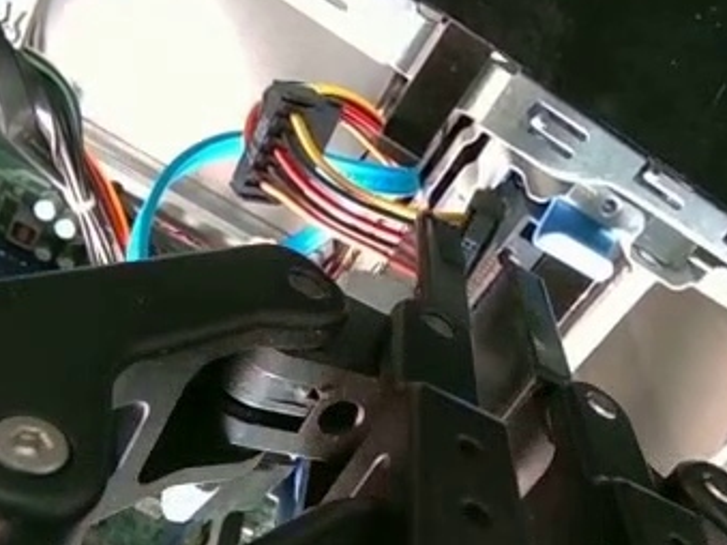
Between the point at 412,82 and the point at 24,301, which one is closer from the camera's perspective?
the point at 24,301

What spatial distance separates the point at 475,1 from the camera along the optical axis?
13.7 cm

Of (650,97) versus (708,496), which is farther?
(650,97)

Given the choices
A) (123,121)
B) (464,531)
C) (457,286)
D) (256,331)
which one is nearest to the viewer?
(464,531)

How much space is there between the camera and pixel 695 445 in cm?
22.0

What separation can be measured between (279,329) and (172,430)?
20 millimetres

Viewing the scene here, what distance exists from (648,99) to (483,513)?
8.7cm

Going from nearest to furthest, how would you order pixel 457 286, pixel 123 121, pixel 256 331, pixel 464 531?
pixel 464 531 → pixel 256 331 → pixel 457 286 → pixel 123 121

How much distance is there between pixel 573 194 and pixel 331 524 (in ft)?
0.34

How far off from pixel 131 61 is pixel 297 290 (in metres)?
0.24

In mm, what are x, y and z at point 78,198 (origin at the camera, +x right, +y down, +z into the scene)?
(-87, -22, 266)

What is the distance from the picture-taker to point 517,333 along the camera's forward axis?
5.52 inches

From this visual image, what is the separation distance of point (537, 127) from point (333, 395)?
0.218 ft

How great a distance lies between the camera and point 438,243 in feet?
0.48

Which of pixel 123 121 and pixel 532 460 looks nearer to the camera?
pixel 532 460

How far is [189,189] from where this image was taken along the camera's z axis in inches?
13.56

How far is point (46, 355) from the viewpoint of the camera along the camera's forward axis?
8.3 centimetres

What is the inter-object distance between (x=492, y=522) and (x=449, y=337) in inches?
1.56

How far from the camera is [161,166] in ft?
1.12

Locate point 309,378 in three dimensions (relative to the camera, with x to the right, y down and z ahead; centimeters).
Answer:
(-0.7, 1.4, 11.1)

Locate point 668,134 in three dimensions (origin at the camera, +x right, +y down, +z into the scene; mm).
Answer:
(52, -23, 144)

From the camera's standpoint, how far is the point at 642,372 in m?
0.27

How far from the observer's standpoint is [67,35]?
12.67 inches
